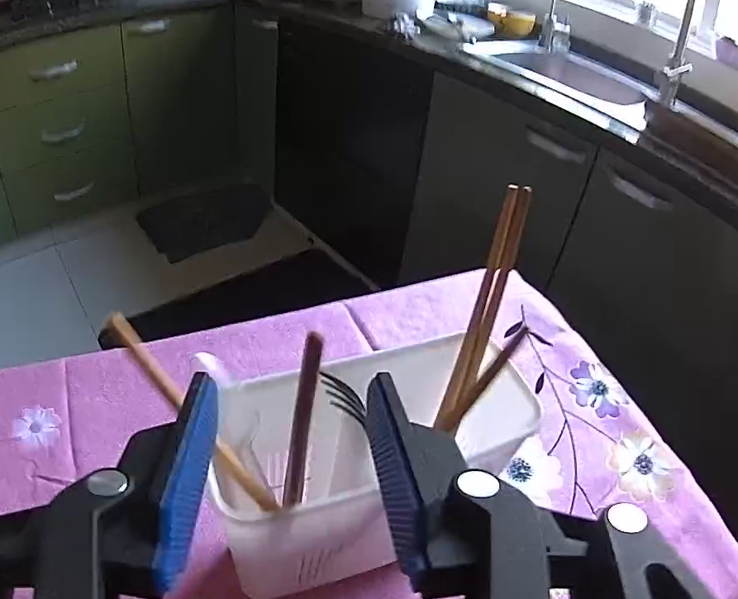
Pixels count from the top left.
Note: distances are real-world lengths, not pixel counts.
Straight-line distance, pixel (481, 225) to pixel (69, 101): 1258 mm.
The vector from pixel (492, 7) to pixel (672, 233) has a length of 836 mm.
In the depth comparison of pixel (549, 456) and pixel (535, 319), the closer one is pixel (549, 456).
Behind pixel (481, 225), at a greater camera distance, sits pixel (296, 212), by 595 mm.
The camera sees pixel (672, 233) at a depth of 746 mm.
